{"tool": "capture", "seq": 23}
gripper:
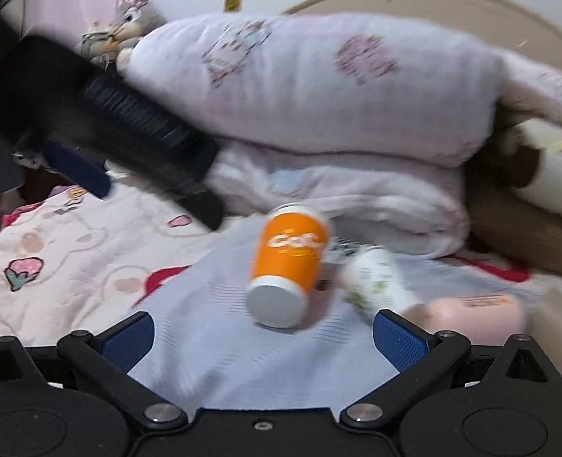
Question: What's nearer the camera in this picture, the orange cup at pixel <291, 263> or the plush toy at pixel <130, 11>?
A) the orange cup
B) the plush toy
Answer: A) the orange cup

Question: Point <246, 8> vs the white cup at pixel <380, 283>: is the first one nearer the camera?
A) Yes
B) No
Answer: B) No

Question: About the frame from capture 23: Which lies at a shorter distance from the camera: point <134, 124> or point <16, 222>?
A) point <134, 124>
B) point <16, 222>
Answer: A) point <134, 124>

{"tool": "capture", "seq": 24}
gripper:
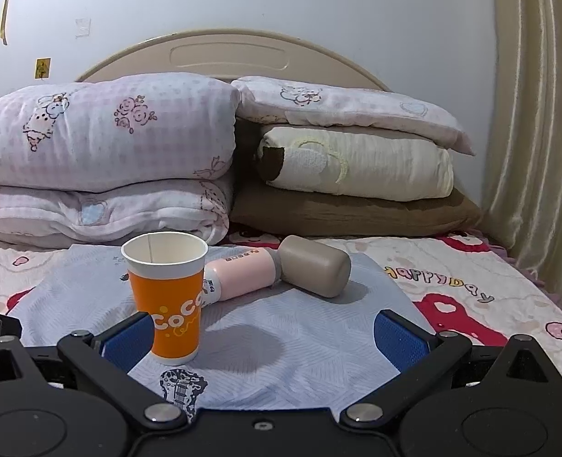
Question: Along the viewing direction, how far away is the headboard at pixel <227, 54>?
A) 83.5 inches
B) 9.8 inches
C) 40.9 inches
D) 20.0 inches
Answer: C) 40.9 inches

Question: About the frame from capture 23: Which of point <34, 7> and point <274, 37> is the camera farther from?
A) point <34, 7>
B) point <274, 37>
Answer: A) point <34, 7>

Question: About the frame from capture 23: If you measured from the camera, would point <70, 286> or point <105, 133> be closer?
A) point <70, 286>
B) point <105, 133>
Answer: B) point <105, 133>

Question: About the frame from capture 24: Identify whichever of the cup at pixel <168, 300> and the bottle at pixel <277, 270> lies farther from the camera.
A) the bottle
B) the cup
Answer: A) the bottle

